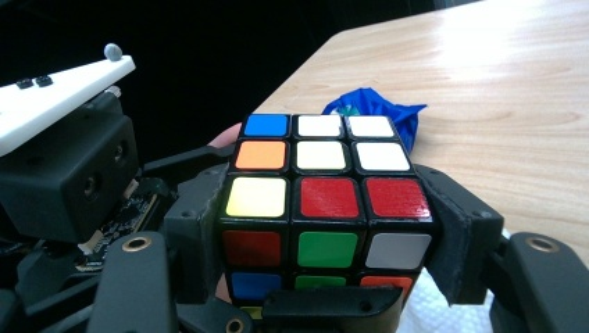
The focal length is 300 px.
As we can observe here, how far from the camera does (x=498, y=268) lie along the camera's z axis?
61mm

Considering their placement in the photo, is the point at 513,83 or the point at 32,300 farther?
the point at 513,83

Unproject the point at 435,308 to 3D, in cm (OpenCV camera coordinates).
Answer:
(8.3, 8.4, 17.6)

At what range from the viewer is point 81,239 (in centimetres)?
9.5

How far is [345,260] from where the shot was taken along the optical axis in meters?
0.072

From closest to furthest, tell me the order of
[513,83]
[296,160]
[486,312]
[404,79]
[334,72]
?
[296,160]
[486,312]
[513,83]
[404,79]
[334,72]

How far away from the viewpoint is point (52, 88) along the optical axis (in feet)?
0.305

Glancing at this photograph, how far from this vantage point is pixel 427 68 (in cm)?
36.2

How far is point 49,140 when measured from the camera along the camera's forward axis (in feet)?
0.305

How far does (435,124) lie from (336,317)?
25.5 centimetres

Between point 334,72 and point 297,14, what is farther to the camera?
point 297,14

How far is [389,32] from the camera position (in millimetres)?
492

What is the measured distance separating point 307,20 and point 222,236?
1455mm

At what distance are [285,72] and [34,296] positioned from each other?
125.7 cm

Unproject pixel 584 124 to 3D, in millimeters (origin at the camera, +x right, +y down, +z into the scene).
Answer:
(208, -30, 215)

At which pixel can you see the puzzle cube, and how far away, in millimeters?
[322,208], 68 millimeters

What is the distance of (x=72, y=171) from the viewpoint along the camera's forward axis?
0.282 feet

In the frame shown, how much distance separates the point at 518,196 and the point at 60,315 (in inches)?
9.79
